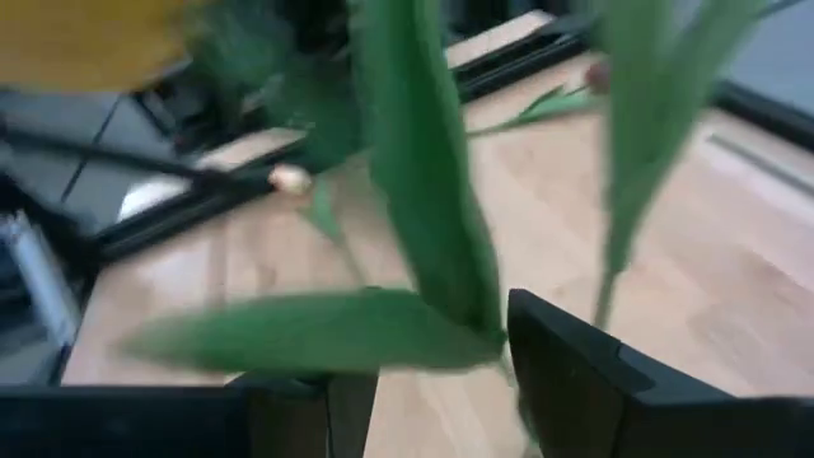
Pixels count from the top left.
Q1. How far are the fingers' ends from the leaf seen at (369,330)? Round it.
A1. 3 cm

